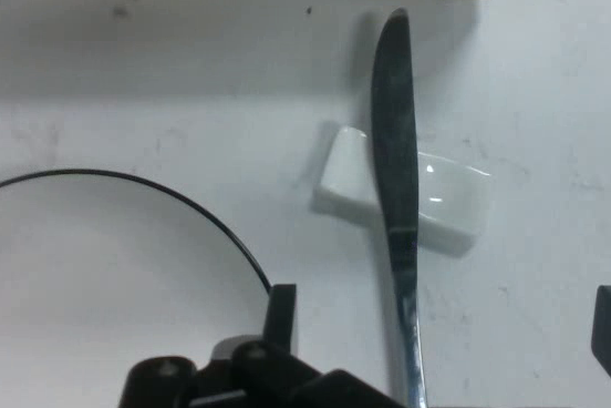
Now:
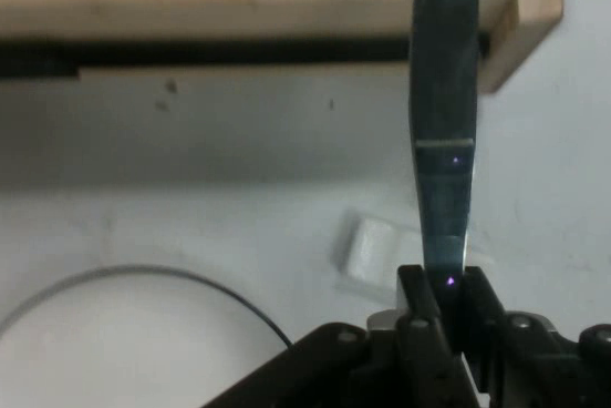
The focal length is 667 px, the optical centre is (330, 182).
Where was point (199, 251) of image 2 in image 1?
[157, 167]
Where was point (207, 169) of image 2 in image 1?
[169, 78]
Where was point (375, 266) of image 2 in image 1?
[351, 177]
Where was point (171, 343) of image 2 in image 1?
[120, 267]
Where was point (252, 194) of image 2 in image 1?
[219, 106]
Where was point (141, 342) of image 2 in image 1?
[86, 265]
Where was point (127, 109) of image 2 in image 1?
[83, 13]
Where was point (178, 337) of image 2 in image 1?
[129, 261]
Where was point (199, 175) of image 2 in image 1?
[160, 85]
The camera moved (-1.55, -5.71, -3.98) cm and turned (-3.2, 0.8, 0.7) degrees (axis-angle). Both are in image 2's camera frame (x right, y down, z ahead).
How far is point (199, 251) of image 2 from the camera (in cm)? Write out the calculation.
Same point in image 1: (157, 167)
Lens distortion: small
With the camera's turn undone = (157, 167) rotated by (3.2, -0.8, -0.7) degrees = (146, 132)
Disparity in y = 132 - 251 = -119 px
Pixels from centre = 132 - 182 = -50 px
Depth = (focal length * move down - pixels from centre * move ahead) / disparity = (667 * (-5.71) - (-50) * (-3.98)) / (-119) = (-3808.57 - 199) / (-119) = -4007.57 / (-119) = 33.7 cm
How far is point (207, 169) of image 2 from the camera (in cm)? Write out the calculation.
Same point in image 1: (169, 78)
Lens distortion: small
With the camera's turn undone = (169, 78) rotated by (3.2, -0.8, -0.7) degrees = (156, 41)
Disparity in y = 41 - 169 = -128 px
Pixels from centre = 41 - 182 = -141 px
Depth = (focal length * move down - pixels from centre * move ahead) / disparity = (667 * (-5.71) - (-141) * (-3.98)) / (-128) = (-3808.57 - 561.18) / (-128) = -4369.75 / (-128) = 34.1 cm
